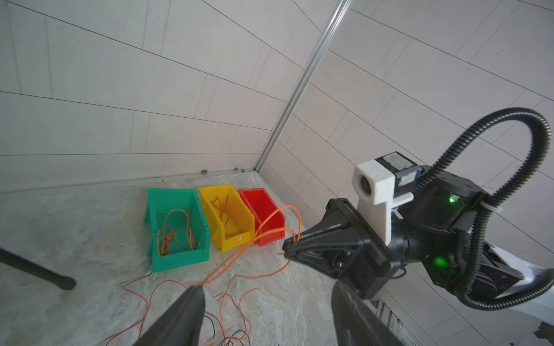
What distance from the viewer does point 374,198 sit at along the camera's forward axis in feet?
0.572

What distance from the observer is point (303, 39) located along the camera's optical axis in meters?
0.655

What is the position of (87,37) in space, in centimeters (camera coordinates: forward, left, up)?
(36.1, 33.9, 25.4)

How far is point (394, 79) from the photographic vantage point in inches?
23.83

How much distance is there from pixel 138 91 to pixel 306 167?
0.613 metres

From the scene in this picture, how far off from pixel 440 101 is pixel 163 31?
28.84 inches

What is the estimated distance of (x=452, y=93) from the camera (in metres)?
0.531

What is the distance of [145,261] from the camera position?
41.9 centimetres

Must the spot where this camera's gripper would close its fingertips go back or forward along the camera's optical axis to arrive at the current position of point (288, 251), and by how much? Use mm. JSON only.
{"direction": "forward", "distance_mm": 114}

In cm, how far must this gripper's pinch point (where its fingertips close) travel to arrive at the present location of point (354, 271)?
16.4

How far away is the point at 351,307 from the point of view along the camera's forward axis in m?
0.077

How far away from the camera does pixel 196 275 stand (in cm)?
45.0

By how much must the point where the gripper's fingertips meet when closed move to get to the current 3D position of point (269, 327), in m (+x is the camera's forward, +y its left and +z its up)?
(0.349, -0.001, -0.265)

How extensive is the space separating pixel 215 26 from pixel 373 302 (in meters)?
0.935

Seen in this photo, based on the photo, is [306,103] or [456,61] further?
[306,103]

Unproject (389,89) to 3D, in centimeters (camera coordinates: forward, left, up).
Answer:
(61.6, -38.4, 27.5)

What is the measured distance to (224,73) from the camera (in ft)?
1.836

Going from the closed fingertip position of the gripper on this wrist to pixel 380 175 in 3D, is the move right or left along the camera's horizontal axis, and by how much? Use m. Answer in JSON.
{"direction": "right", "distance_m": 0.098}

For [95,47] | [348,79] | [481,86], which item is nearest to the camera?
[95,47]

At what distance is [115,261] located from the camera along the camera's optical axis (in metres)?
0.393

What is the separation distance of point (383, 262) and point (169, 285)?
0.410m

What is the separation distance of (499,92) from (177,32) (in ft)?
2.581

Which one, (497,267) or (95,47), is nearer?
(497,267)

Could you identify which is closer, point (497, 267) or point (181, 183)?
point (497, 267)

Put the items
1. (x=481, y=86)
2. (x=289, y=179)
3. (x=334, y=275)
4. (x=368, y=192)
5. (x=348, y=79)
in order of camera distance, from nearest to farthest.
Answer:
1. (x=368, y=192)
2. (x=334, y=275)
3. (x=481, y=86)
4. (x=348, y=79)
5. (x=289, y=179)

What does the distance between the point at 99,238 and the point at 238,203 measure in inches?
13.07

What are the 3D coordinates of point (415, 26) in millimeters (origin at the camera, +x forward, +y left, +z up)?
(560, -424, 420)
